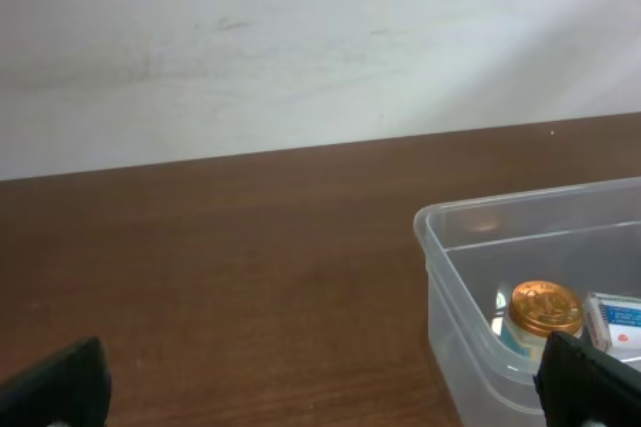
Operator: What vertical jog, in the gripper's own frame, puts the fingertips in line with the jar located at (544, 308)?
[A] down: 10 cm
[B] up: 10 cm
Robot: [A]
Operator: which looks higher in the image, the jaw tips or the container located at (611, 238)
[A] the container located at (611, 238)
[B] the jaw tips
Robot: [A]
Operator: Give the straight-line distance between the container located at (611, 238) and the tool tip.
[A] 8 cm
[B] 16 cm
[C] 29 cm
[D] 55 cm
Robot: [C]
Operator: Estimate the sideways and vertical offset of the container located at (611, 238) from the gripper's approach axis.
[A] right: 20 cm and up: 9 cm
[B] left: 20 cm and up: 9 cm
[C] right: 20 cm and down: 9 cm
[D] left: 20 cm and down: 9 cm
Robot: [C]
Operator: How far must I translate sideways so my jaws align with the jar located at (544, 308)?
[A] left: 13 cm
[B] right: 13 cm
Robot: [B]
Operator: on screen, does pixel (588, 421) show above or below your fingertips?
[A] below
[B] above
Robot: [A]
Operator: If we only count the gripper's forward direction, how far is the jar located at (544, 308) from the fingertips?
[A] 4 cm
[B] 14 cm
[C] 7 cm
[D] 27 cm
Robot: [B]
